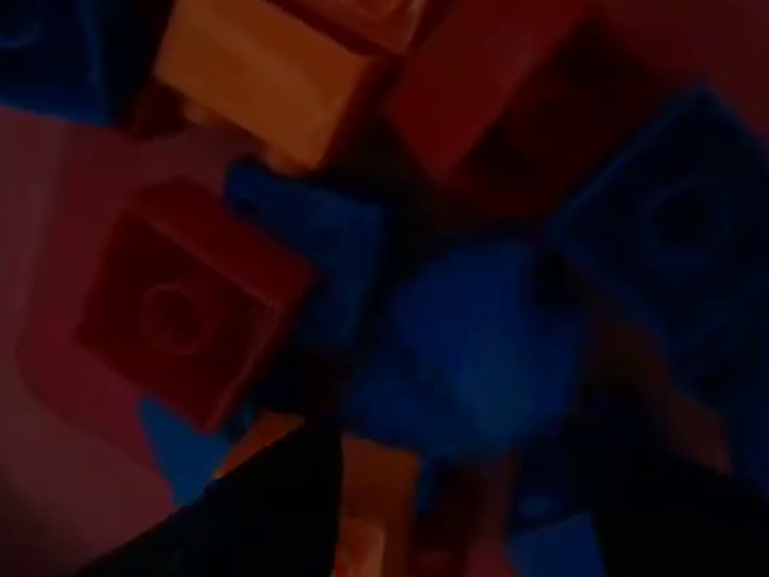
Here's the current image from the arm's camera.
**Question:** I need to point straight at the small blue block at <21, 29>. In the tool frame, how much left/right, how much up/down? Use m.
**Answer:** Left: 0.070 m; up: 0.063 m

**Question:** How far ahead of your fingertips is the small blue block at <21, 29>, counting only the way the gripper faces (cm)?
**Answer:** 1.6 cm

